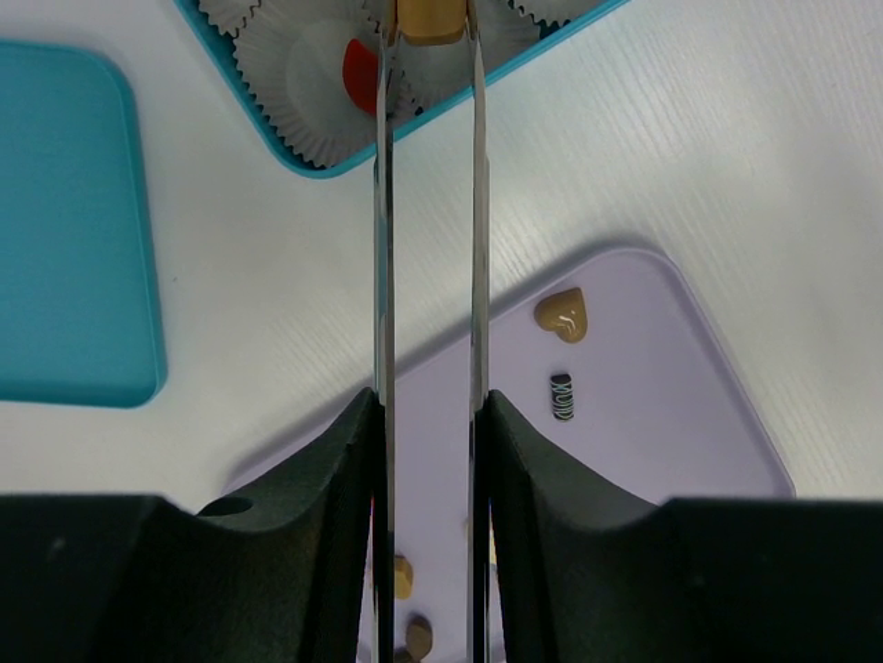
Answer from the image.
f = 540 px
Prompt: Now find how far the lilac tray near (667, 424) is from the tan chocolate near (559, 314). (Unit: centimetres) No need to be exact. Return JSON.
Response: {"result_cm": 10}

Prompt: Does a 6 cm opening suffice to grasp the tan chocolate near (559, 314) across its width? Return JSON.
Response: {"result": true}

